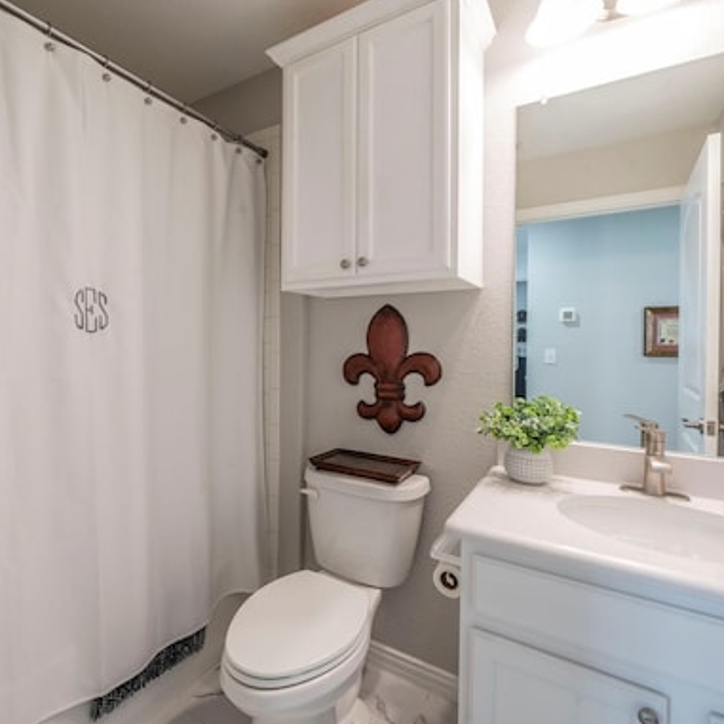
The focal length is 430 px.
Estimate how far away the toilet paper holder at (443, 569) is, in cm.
104.4
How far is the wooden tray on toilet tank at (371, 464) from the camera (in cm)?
148.1
